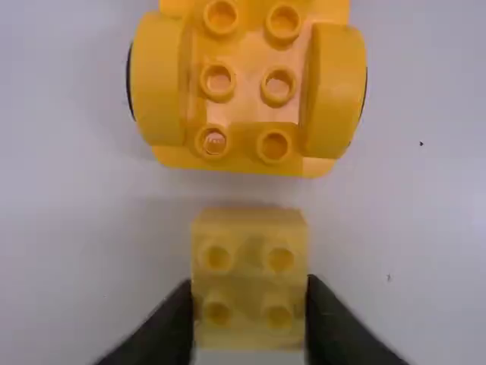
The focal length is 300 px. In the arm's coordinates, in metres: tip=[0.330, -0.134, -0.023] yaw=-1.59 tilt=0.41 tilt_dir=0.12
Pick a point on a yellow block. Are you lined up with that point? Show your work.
Yellow block: at (248, 251)
Where the gripper would land: (251, 293)
Gap right in the picture ≈ 0.000 m
Gap up in the picture ≈ 0.018 m
Picture right, in the arm's axes = (cos(yaw), sin(yaw)) = (cos(-1.59), sin(-1.59)) = (-0.019, -1.000)
Picture up, in the arm's axes = (-sin(yaw), cos(yaw)) = (1.000, -0.019)
Move = gap right × picture right + gap up × picture up = 0.000 × (-0.019, -1.000) + 0.018 × (1.000, -0.019) = (0.018, 0.000) m
Goal = tip + move = (0.330, -0.134) + (0.018, 0.000) = (0.348, -0.134) m
Length of the move = √(0.018² + 0.000²) = 0.018 m
Lined up (within 0.02 m)? 0.018 < 0.02, so yes
